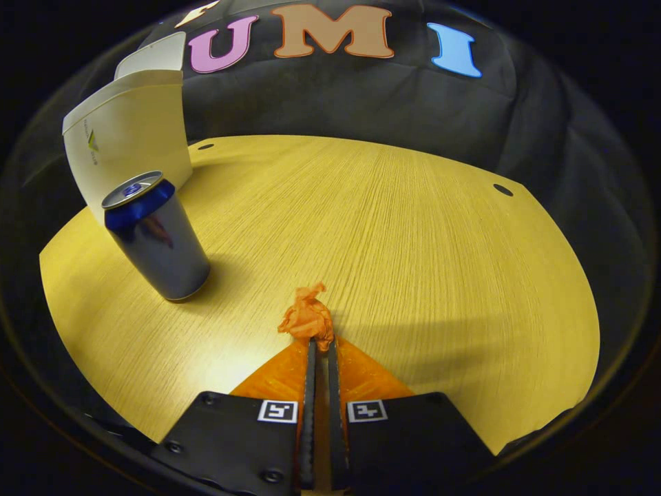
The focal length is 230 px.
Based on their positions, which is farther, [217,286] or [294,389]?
[217,286]

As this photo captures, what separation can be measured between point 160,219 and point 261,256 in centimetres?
10.7

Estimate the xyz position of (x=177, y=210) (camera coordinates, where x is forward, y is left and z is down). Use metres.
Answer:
(0.130, 0.105, -0.033)

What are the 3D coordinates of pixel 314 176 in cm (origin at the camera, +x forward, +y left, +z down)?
(35.2, 2.4, -13.4)

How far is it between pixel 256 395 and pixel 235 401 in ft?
0.049

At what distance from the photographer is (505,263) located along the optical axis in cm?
22.0

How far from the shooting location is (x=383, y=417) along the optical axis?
0.056m

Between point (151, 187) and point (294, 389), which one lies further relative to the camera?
point (151, 187)

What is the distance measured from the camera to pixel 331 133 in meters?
0.644

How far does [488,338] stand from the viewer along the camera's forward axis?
0.145 metres

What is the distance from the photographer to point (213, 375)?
0.116m

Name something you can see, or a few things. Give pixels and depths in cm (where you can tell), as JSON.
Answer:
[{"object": "bin", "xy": [123, 141]}, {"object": "wooden desk", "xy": [399, 228], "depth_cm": 25.2}, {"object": "orange crumpled paper", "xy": [306, 317], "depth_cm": 12.9}]

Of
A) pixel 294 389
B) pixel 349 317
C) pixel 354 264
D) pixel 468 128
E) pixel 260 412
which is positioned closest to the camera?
pixel 260 412

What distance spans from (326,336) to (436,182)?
0.380 metres

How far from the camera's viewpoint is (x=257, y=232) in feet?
0.769

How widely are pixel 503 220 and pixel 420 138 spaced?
0.429 metres

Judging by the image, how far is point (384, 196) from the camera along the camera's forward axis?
12.18 inches

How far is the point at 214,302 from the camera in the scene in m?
0.163
